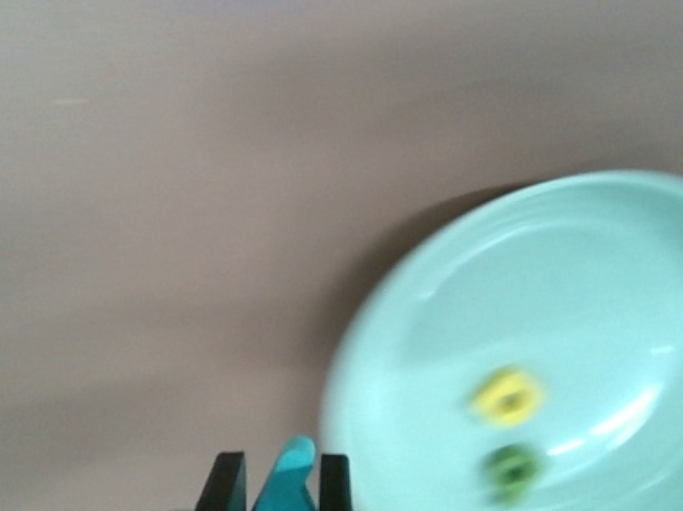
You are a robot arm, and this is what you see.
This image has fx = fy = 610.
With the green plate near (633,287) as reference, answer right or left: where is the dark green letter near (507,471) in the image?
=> left
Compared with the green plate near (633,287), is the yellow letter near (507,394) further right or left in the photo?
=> left
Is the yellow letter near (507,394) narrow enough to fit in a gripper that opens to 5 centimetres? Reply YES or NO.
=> YES
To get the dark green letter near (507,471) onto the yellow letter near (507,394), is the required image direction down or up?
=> up
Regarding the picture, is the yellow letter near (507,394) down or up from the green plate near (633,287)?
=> down
